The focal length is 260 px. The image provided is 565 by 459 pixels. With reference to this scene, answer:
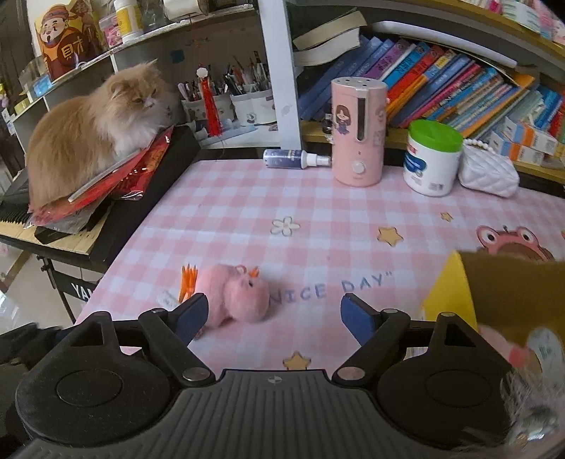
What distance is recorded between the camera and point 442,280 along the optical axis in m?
0.163

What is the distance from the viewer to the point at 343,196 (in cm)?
39.2

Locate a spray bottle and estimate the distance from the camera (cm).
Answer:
[295,159], 44.4 cm

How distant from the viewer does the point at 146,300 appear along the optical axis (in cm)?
29.7

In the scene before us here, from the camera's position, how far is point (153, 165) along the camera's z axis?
438mm

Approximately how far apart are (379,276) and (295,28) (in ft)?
1.505

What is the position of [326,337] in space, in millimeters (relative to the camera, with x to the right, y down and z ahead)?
(53, 100, 241)

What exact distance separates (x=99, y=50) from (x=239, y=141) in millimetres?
529

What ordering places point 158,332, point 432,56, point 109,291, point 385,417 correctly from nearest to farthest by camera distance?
1. point 385,417
2. point 158,332
3. point 109,291
4. point 432,56

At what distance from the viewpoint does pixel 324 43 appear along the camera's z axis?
363 mm

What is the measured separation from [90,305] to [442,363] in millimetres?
390

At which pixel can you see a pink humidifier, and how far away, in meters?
(358, 131), 0.335 meters

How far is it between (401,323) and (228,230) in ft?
1.018

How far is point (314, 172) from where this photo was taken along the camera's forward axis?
44.5cm

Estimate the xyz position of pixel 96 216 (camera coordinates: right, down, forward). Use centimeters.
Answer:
(-31.8, -3.4, 40.4)

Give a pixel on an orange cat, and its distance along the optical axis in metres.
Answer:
(95, 131), 0.411 metres

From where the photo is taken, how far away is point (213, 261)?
331mm

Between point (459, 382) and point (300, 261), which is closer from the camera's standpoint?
point (459, 382)

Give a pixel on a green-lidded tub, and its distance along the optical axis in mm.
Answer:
[433, 157], 322 mm

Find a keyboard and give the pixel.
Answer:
[85,242]

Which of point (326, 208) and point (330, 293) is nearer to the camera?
point (330, 293)

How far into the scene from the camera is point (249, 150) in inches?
21.59
